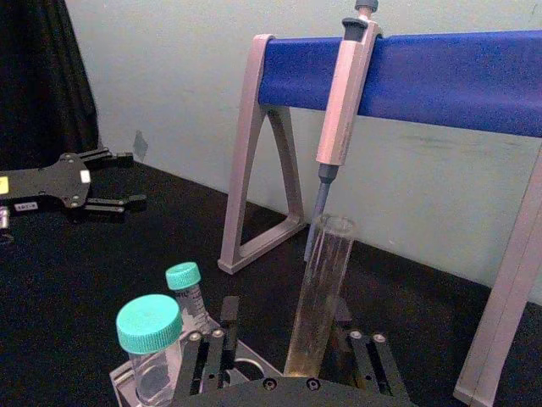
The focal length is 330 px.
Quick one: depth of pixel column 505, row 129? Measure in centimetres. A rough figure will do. That's 23 centimetres.
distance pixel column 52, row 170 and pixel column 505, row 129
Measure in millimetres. About 410 millimetres, straight-line.
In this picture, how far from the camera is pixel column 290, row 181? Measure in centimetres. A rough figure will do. Depth: 48 centimetres.
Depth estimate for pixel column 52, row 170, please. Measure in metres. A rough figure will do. About 0.35 metres.
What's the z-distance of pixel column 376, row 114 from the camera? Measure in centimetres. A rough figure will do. I'd estimate 29 centimetres.
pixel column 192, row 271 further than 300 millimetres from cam No.
